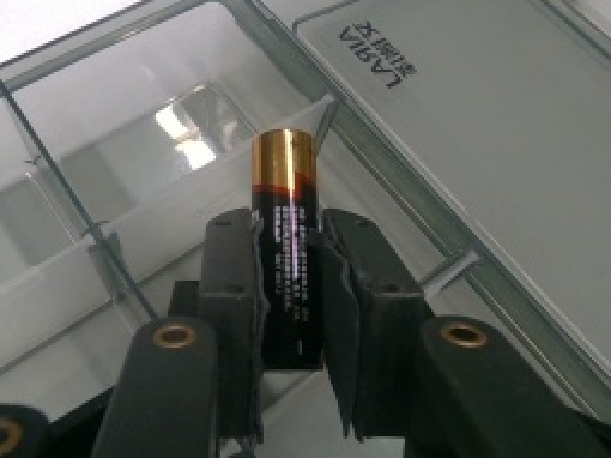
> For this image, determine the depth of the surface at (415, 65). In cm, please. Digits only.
17.5
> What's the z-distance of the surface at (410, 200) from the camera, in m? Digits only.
0.123
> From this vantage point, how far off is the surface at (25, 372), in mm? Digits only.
125
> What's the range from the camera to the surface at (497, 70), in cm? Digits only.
19.2
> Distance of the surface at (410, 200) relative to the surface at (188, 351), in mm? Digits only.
73
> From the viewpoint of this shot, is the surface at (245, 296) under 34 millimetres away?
No.
